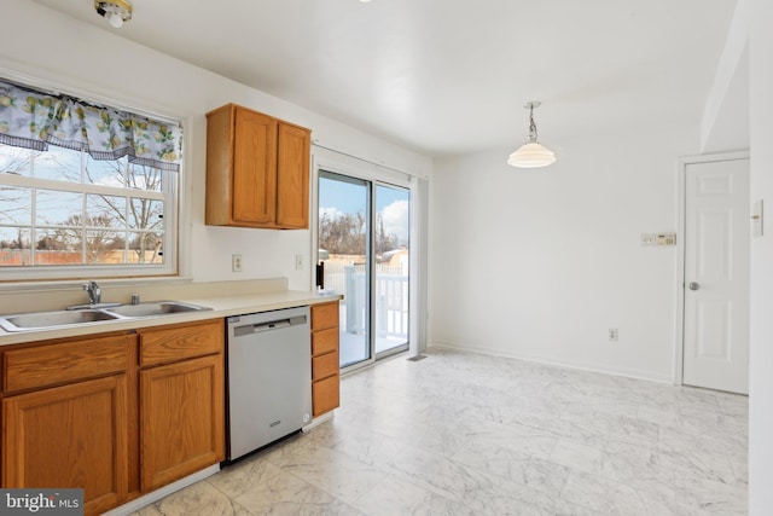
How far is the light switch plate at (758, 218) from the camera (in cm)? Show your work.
Edges: (757, 200), (758, 237)
Actual size: about 12.9 cm
Size in the image = sqrt((758 - 757)^2 + (237 - 200)^2) = 37 px
Focal length: about 400 px
Depth = focal length * actual size / size in the image = 400 * 12.9 / 37 = 139.5 cm
